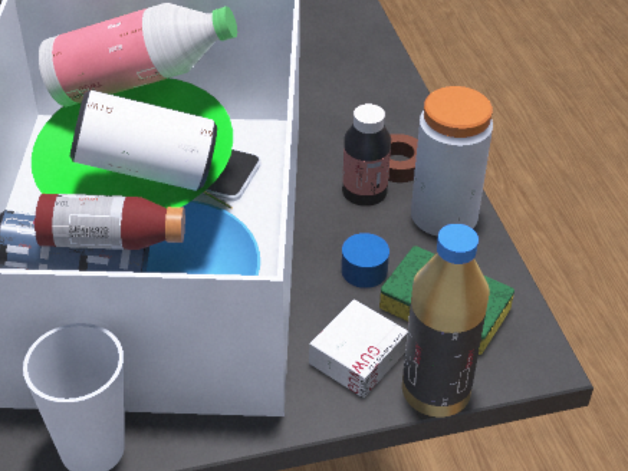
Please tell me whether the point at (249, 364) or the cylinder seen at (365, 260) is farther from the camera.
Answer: The cylinder seen at (365, 260).
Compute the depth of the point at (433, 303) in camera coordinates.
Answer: About 82.1 centimetres.
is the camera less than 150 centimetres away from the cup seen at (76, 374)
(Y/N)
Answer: Y.
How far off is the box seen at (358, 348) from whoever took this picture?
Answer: About 92.4 centimetres.
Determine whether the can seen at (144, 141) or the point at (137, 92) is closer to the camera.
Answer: The can seen at (144, 141).
